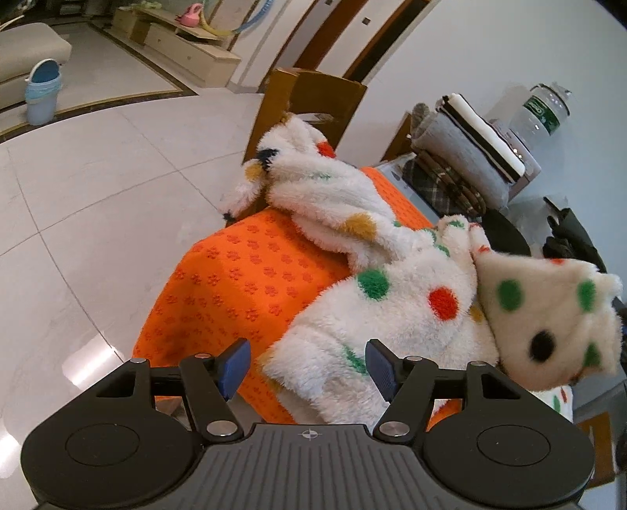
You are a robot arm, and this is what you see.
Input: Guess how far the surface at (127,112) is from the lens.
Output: Somewhere near 142.0 centimeters.
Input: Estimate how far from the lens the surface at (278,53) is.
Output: Looks like 231.0 centimeters.
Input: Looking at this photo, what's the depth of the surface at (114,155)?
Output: Maybe 119.0 centimeters.
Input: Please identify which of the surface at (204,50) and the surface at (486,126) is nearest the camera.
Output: The surface at (486,126) is closer to the camera.
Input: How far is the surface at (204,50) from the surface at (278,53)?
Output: It comes to 77.1 centimeters.
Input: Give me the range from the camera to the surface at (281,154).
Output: The depth is 29.7 centimeters.
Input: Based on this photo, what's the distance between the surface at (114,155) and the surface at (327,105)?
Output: Looks like 124.4 centimeters.
